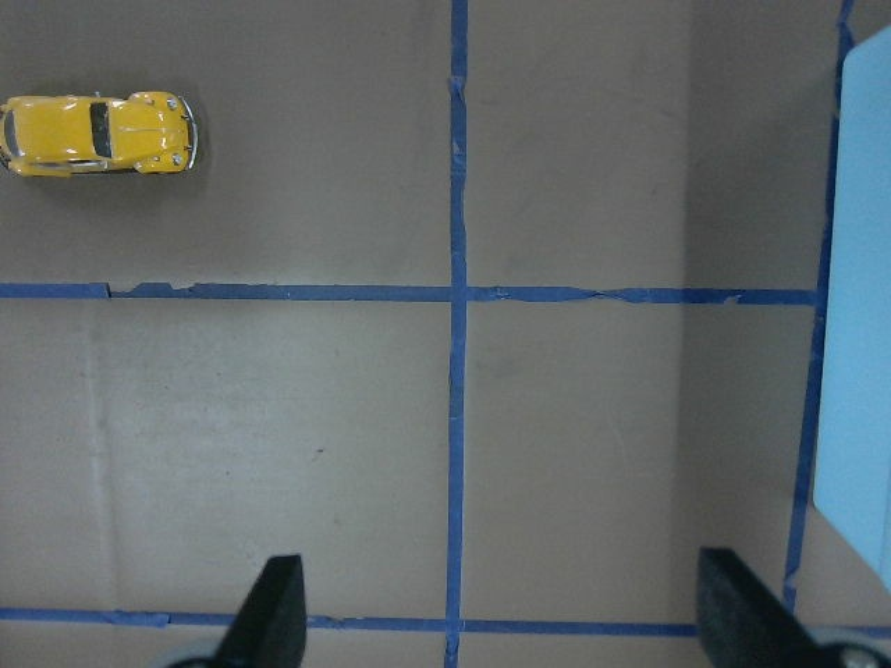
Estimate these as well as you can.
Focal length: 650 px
The yellow beetle car sits 13.6 in from the gripper's fingertips.
